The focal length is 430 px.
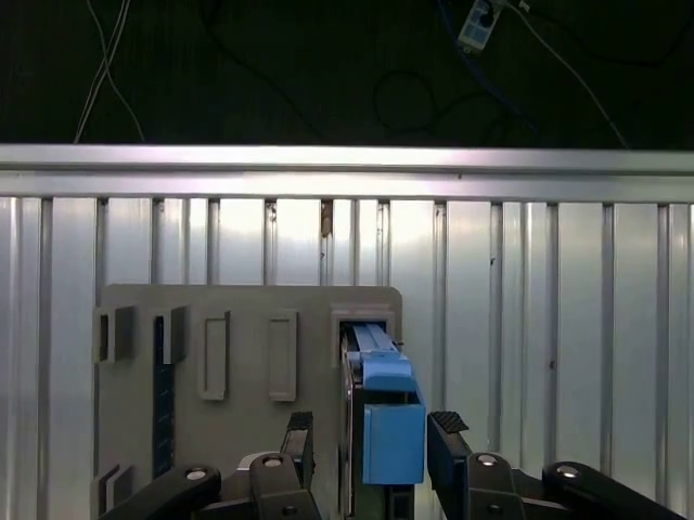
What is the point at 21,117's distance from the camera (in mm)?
1128

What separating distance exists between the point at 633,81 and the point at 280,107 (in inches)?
37.06

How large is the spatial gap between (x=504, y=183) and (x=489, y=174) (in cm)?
1.2

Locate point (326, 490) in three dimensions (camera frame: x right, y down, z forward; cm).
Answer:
(-1.2, 15.4, 29.2)

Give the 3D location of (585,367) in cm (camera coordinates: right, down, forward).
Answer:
(16.9, 7.3, 30.0)

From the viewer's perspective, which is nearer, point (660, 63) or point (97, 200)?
point (97, 200)

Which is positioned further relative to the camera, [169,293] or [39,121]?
[39,121]

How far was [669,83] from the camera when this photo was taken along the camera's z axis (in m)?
1.13

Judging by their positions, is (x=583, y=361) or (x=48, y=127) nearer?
(x=583, y=361)

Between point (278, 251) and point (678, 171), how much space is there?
28.7 cm

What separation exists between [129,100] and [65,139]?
0.651 ft

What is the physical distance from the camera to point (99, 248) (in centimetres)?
30.4

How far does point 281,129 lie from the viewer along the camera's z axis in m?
1.12

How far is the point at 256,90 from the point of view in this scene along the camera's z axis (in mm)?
1125

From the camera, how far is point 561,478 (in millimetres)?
107

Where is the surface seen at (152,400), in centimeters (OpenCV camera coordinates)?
(-11.9, 8.4, 26.6)

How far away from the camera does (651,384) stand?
29.9 cm

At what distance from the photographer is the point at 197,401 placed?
29.2 centimetres

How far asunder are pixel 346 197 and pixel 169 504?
0.766 ft

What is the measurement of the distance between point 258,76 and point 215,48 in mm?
139

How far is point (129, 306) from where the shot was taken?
0.959 feet
